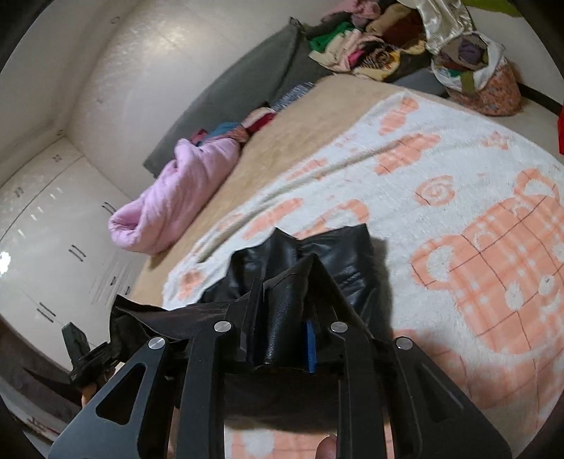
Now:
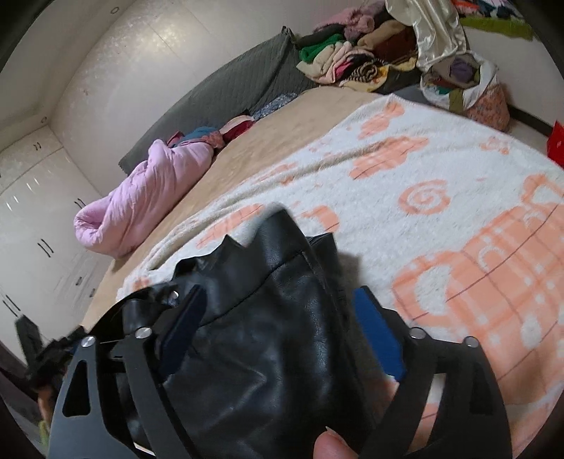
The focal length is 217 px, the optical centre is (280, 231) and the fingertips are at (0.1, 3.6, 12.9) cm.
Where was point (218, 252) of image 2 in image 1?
[271, 243]
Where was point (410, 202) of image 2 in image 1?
[423, 195]
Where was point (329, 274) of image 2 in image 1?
[365, 254]
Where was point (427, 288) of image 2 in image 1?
[435, 262]
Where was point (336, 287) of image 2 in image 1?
[370, 263]
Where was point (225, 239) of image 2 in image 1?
[275, 231]
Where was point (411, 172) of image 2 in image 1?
[424, 169]
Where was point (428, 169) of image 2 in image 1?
[438, 166]
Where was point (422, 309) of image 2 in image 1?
[432, 278]
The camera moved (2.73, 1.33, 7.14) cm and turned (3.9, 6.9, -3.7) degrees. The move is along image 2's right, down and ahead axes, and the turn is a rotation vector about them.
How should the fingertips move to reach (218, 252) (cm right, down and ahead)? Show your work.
In image 1: (271, 243)
Lens distortion: too large to triangulate
Depth ≈ 35.9 cm
Right of the camera ≈ -10.6 cm
Down from the camera ≈ 3.6 cm
From the fingertips = (right, down, depth) − fingertips = (-10.6, 3.6, 35.9) − (0.1, 3.6, 12.9) = (-10.7, 0.0, 23.0) cm
Between the fingers? no
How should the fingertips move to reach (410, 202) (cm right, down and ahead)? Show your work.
In image 1: (423, 195)
Lens distortion: too large to triangulate
Depth ≈ 22.0 cm
Right of the camera ≈ 15.2 cm
Down from the camera ≈ -3.4 cm
From the fingertips = (right, down, depth) − fingertips = (15.2, -3.4, 22.0) − (0.1, 3.6, 12.9) = (15.1, -7.0, 9.1) cm
Between the fingers? no
